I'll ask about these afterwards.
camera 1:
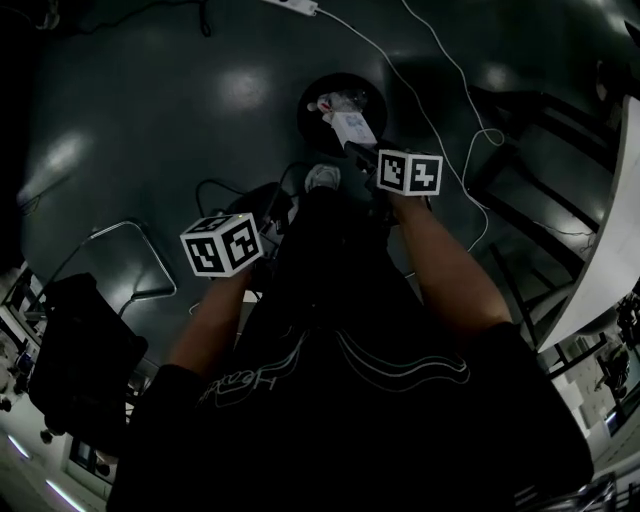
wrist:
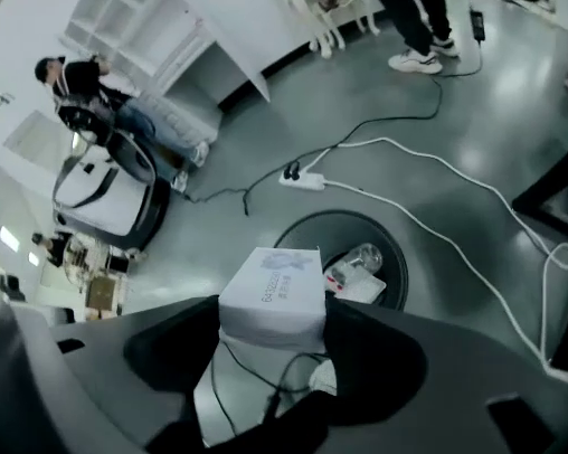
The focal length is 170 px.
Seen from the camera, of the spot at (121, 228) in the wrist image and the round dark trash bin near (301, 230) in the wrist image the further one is the spot at (121, 228) in the wrist image.
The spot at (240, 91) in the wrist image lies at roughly 137.3 cm from the camera.
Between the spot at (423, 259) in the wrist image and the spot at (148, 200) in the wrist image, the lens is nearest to the spot at (423, 259) in the wrist image.
